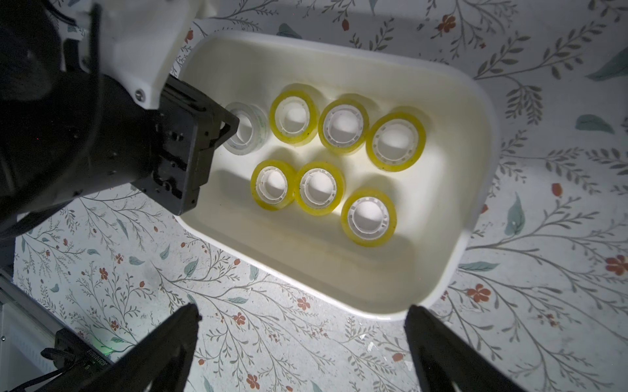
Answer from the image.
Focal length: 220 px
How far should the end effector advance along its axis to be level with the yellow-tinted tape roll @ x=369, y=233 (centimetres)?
Something like 10.4 cm.
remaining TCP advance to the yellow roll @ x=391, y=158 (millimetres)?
Still 124 mm.
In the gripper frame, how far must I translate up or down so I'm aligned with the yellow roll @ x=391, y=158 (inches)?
Shift 1.0 in up.
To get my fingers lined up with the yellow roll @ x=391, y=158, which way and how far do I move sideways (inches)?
That's 2.9 in to the right.
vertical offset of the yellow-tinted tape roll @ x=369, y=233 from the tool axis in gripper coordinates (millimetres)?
Shift 35 mm down.
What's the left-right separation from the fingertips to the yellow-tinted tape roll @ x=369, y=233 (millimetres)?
I'd say 58 mm to the right.
